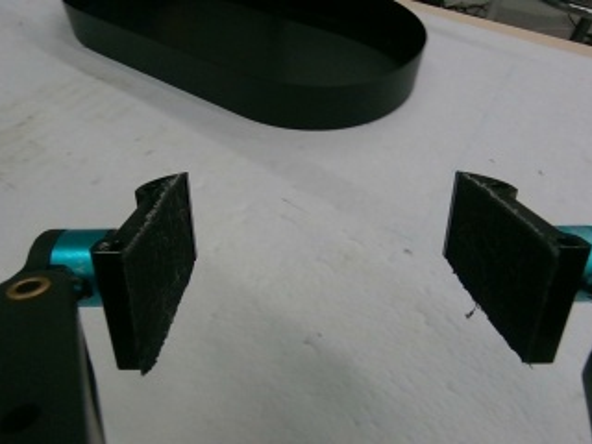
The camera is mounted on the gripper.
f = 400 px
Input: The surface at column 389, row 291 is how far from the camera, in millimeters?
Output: 169 millimeters from the camera.
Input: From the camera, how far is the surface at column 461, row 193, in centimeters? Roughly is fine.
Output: 10 centimeters from the camera.
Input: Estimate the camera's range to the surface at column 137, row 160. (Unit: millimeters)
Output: Roughly 218 millimeters.
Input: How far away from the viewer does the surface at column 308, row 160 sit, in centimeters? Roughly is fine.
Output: Close to 22 centimeters.
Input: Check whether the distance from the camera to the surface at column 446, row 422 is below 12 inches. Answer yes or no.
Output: yes
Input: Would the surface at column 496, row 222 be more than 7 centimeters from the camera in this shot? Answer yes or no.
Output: yes
